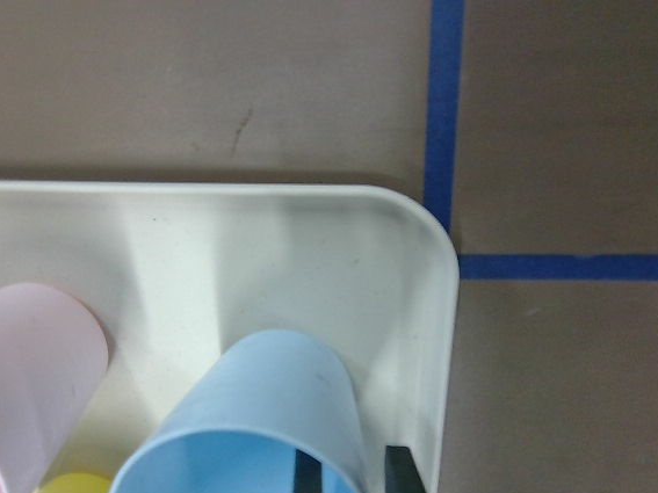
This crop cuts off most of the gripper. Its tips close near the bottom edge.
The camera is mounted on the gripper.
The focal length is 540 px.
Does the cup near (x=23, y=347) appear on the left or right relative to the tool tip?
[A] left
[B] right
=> A
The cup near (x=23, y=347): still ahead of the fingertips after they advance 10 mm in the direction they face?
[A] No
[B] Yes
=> B
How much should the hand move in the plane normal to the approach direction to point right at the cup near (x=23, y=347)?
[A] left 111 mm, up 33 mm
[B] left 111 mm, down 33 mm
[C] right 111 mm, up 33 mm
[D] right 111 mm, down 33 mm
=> A
